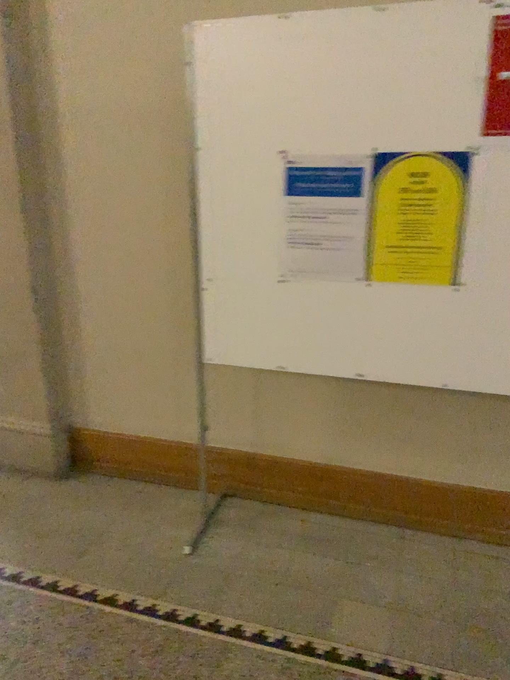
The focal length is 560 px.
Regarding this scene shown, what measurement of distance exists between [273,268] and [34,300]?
4.02 feet

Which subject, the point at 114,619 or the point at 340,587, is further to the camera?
the point at 340,587

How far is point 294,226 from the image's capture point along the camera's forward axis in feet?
6.40

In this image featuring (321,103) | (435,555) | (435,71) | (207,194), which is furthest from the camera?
(435,555)

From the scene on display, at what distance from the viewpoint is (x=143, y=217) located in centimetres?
242

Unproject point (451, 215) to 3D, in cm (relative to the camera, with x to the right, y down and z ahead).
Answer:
(63, -37, 179)

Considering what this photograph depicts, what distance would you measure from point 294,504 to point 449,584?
0.72 m

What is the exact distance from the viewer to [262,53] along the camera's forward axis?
1825 millimetres

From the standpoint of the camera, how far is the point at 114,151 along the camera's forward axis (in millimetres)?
2379

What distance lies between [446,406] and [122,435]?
153cm

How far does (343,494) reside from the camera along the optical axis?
2.46m

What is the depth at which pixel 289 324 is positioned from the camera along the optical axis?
6.78ft

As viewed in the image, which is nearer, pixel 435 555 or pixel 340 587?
pixel 340 587

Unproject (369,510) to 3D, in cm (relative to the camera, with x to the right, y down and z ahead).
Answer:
(50, 77, 243)

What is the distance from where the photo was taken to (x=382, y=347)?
1.98m

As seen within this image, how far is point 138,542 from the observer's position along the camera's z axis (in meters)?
2.30

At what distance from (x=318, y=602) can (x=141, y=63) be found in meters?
2.15

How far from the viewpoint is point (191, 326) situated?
2508mm

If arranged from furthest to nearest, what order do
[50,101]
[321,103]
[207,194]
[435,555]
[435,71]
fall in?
1. [50,101]
2. [435,555]
3. [207,194]
4. [321,103]
5. [435,71]

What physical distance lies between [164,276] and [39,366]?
2.56ft

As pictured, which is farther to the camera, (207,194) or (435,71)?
(207,194)

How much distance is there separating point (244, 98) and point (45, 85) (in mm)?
1019

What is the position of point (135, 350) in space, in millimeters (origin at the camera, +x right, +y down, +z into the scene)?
(-554, 85, 2625)
